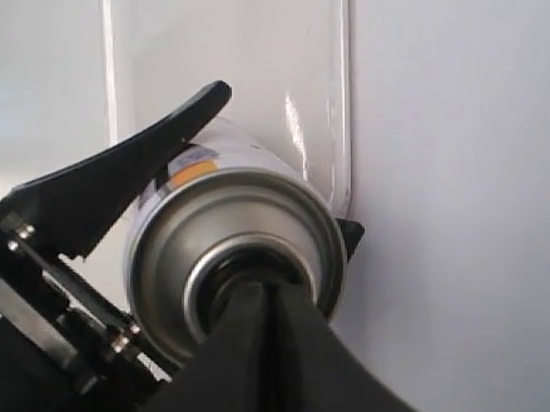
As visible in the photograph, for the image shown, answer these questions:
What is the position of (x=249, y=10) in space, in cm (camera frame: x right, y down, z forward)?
(-1.2, -9.2, 29.0)

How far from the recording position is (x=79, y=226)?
0.627ft

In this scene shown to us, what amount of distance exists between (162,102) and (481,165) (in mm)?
213

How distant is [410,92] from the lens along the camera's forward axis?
8.79 inches

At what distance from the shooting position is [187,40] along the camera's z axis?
0.33 m

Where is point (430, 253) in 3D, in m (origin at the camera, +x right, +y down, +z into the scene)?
(0.055, 0.017, 0.222)

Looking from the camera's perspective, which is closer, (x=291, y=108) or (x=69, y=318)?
(x=69, y=318)

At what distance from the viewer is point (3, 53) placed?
2.069 ft

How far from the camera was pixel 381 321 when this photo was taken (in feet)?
0.80

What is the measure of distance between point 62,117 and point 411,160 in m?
0.35

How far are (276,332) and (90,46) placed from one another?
15.26 inches

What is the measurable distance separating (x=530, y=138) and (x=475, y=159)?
2.0cm

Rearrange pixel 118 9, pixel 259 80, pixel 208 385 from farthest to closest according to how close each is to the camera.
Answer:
pixel 118 9 → pixel 259 80 → pixel 208 385

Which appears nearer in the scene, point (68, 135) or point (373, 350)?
point (373, 350)

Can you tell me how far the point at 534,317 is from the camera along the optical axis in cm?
19.4

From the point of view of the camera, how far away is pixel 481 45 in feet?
0.66

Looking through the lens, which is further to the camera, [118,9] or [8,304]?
[118,9]

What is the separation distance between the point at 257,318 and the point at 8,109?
0.60 meters

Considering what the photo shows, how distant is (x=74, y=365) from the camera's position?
17.6 centimetres

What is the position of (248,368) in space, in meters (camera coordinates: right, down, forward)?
(-0.004, 0.022, 0.086)

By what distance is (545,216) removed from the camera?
189mm

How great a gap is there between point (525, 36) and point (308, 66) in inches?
3.75

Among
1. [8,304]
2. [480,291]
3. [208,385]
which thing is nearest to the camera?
[208,385]
